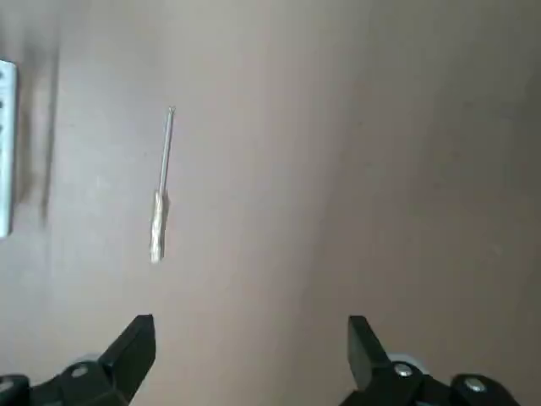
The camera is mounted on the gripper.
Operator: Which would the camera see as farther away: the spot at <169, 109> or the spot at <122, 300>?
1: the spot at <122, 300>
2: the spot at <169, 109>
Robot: 1
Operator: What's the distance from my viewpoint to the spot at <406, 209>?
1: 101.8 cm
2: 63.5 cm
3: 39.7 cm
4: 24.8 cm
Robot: 3
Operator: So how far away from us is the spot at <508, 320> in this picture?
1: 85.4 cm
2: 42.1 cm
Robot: 2
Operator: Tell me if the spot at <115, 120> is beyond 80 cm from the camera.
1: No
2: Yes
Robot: 1
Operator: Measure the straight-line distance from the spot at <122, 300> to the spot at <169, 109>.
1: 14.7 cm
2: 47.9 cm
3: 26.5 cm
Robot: 3
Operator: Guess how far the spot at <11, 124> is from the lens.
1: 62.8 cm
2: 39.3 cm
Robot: 2
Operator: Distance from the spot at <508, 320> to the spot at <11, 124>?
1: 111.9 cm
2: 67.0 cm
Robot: 2
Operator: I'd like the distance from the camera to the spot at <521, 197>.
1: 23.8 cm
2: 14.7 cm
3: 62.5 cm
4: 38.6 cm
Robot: 4
